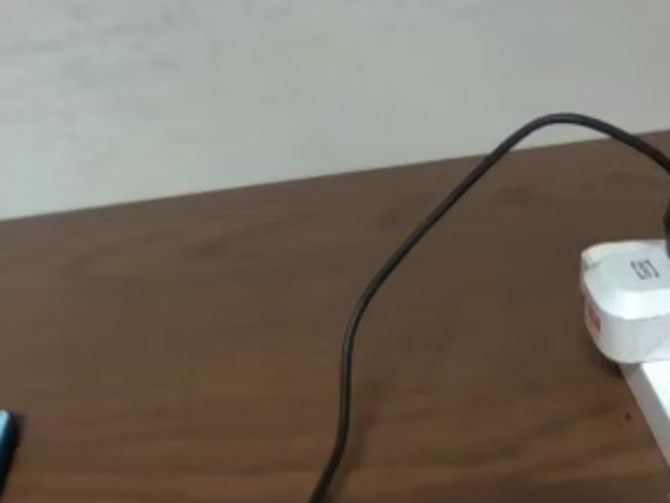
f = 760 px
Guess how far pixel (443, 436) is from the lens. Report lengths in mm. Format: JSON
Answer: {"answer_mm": 346}
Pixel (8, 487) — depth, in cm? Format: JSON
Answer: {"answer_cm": 36.2}
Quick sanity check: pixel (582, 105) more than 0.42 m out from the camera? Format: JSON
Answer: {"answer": true}
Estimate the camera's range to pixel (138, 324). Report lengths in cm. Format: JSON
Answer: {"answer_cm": 47.3}
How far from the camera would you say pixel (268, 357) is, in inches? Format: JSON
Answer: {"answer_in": 16.6}
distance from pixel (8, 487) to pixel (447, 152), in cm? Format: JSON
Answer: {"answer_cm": 41.0}
